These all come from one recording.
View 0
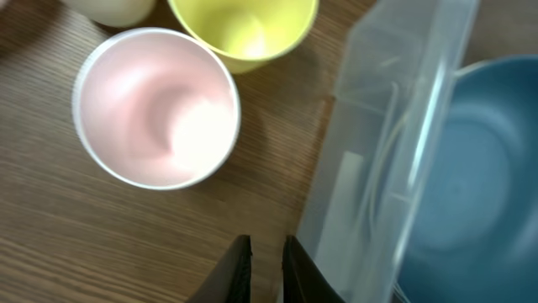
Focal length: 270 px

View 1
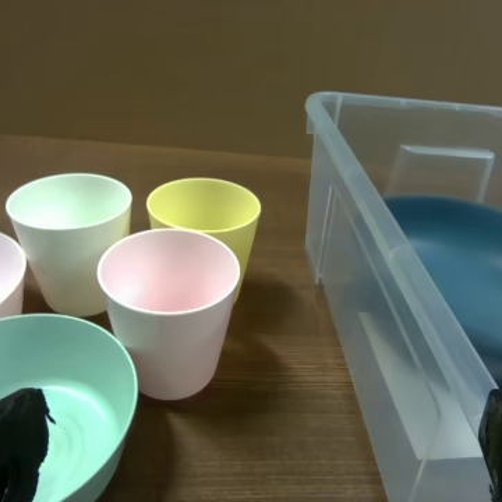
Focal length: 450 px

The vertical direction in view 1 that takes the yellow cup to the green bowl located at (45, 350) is down.
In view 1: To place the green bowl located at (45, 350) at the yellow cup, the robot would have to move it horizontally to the right in the image.
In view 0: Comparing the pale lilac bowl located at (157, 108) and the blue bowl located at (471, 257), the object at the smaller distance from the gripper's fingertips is the pale lilac bowl.
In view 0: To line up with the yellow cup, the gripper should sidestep left.
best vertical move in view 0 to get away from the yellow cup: down
